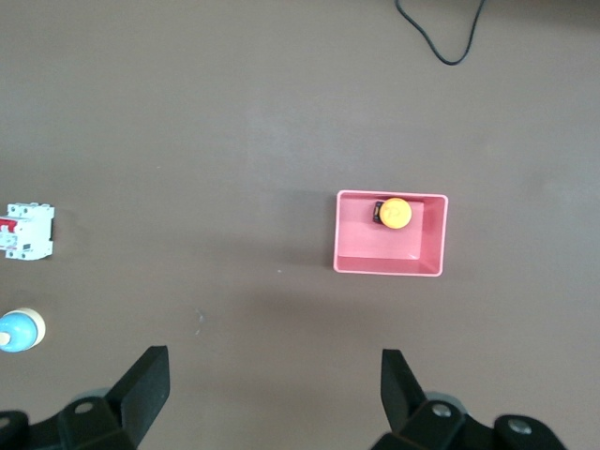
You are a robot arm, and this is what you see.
How far must the arm move sideways so the gripper is aligned with the yellow cap at pixel (395, 211)? Give it in centimetres.
Right 13.4 cm.

Where does the yellow cap at pixel (395, 211) lie vertically with respect to the gripper's line of approach, according to the wrist camera? Give it in centimetres.
Up 4.3 cm.

how much further does the gripper need to advance to be level with the yellow cap at pixel (395, 211)
Give it in centimetres.
Roughly 31.2 cm.

